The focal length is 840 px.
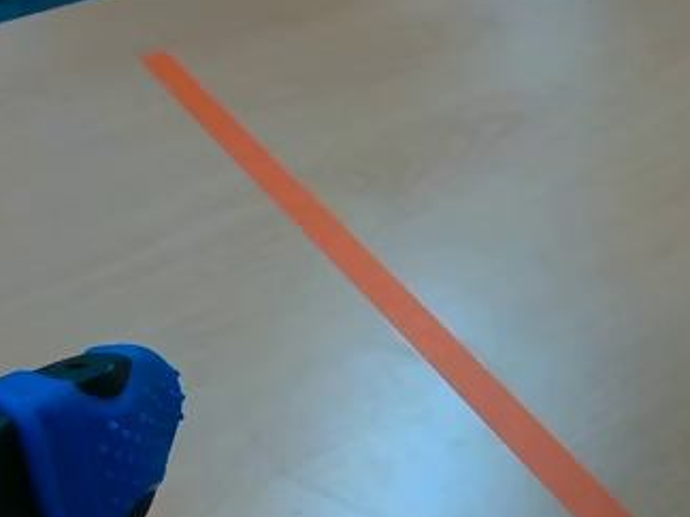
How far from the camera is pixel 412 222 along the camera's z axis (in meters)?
0.44

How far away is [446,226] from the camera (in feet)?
1.45

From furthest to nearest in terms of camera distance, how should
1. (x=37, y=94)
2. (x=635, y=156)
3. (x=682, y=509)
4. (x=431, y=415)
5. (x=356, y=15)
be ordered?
(x=356, y=15) > (x=37, y=94) > (x=635, y=156) > (x=431, y=415) > (x=682, y=509)

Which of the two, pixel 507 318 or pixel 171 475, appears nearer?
pixel 171 475

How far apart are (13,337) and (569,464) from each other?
10.14 inches

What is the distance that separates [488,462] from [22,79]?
14.82 inches

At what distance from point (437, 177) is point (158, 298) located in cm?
16.3

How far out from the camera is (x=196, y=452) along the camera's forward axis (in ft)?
1.16

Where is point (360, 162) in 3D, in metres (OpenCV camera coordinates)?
(0.010, -0.053, 0.479)

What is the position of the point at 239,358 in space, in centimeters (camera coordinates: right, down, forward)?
(-4.7, 4.6, 38.7)

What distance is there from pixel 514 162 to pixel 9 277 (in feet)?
0.89

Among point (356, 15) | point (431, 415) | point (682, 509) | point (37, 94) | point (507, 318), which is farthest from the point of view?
point (356, 15)

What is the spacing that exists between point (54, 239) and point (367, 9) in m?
0.27

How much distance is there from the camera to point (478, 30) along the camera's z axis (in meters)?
0.57

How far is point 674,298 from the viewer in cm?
40.0

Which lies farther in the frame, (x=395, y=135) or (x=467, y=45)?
(x=467, y=45)

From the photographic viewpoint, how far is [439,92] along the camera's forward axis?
0.52m

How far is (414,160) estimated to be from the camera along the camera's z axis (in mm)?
478

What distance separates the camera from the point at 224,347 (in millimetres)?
391

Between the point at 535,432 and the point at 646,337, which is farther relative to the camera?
the point at 646,337

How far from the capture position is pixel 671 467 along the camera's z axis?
0.34 metres

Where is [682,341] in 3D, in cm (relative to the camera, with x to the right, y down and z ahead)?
(16.0, 3.9, 38.2)

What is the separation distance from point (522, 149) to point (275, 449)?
0.23 metres
